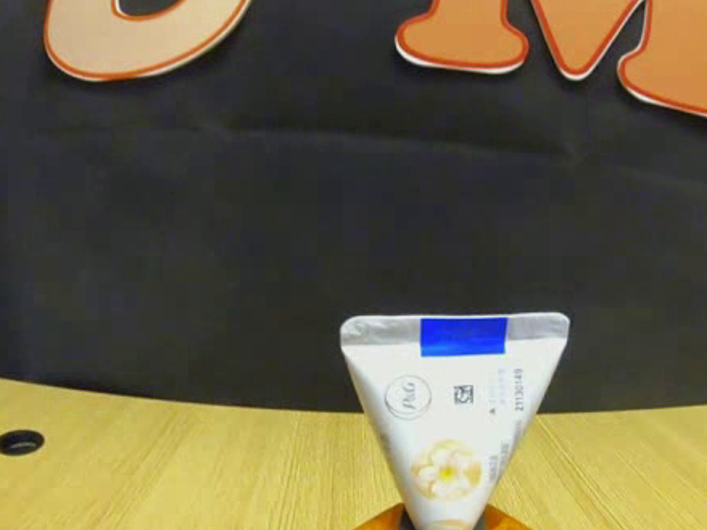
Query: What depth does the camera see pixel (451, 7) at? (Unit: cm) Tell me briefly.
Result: Measured from the camera, pixel (451, 7) is 44.4cm away.
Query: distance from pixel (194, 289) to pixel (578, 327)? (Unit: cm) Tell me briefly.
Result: As the crow flies, pixel (194, 289) to pixel (578, 327) is 40.5cm.
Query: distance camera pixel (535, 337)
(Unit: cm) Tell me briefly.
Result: Along the camera's viewing axis, pixel (535, 337) is 11.6cm out.
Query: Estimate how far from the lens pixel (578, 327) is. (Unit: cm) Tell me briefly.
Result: The photo places pixel (578, 327) at a depth of 50.3cm.
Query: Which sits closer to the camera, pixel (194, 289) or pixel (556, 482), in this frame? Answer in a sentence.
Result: Of pixel (556, 482) and pixel (194, 289), the one nearer the lens is pixel (556, 482).
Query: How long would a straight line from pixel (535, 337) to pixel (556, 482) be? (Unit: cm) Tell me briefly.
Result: Going straight from pixel (535, 337) to pixel (556, 482) covers 33.8cm.
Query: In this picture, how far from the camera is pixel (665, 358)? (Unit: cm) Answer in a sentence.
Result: Seen from the camera, pixel (665, 358) lies at a depth of 50.4cm.
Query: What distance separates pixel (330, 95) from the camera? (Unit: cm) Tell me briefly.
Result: The scene depth at pixel (330, 95) is 47.1cm.
